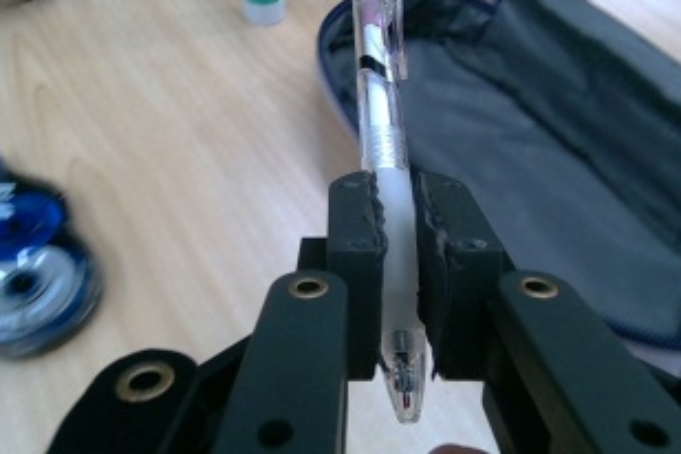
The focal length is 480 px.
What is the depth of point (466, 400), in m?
0.17
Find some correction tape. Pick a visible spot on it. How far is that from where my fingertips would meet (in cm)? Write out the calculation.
Where the fingertips would meet: pixel (393, 226), depth ≈ 11.2 cm
Correction tape: pixel (25, 292), depth ≈ 17.2 cm
Ahead = object depth - fingertip depth = 17.2 - 11.2 = 6.0 cm
Right of the fingertips ≈ -12.9 cm
Down from the fingertips ≈ 2.9 cm
Total distance = √(ahead² + right² + down²) = √(6.0² + (-12.9)² + 2.9²) = 14.5 cm
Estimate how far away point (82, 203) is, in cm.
21.0
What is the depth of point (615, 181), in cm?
22.9
